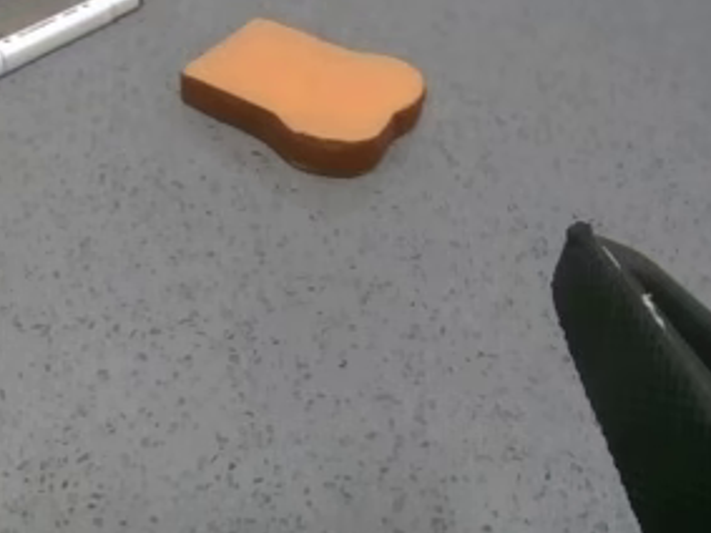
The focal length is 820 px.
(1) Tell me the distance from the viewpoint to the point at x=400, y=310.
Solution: 0.36 meters
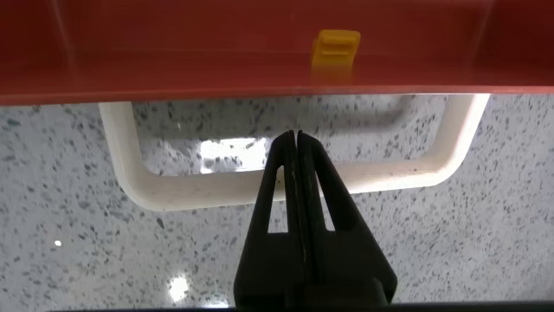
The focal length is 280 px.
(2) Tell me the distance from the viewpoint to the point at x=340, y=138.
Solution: 0.16 meters
